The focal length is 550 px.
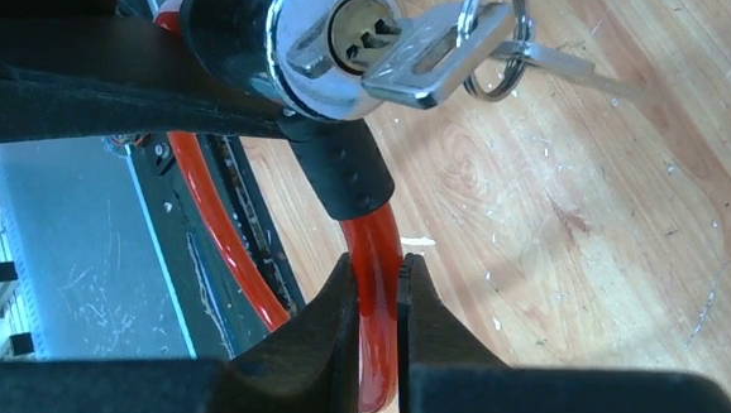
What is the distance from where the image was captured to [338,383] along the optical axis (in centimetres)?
6.5

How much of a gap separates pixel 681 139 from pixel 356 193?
0.585 feet

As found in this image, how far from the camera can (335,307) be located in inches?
4.08

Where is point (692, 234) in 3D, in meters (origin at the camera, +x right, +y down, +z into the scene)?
(0.142, 0.012, 0.224)

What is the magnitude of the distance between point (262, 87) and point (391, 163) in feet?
0.77

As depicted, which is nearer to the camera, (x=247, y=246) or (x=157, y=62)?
(x=157, y=62)

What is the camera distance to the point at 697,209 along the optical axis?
223 mm

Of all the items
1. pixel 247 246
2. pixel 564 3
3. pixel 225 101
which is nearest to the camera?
pixel 225 101

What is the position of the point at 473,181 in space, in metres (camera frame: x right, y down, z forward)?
(0.060, -0.014, 0.298)

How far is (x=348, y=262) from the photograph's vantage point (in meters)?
0.13

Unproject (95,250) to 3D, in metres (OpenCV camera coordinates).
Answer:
(-0.301, 0.049, 0.633)

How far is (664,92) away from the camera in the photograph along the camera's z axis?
229 millimetres

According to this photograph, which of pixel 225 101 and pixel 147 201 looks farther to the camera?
pixel 147 201

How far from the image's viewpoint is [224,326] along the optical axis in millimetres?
464

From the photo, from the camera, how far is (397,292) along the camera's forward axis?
117mm

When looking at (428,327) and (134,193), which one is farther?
(134,193)

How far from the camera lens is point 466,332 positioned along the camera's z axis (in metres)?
0.09

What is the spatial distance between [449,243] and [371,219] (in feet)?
0.65

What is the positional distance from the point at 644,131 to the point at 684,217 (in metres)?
0.04

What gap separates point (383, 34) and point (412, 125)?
218 mm

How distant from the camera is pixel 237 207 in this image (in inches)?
18.01

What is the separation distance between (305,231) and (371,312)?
0.906ft

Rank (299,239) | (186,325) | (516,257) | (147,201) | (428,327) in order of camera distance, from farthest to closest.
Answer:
1. (147,201)
2. (186,325)
3. (299,239)
4. (516,257)
5. (428,327)
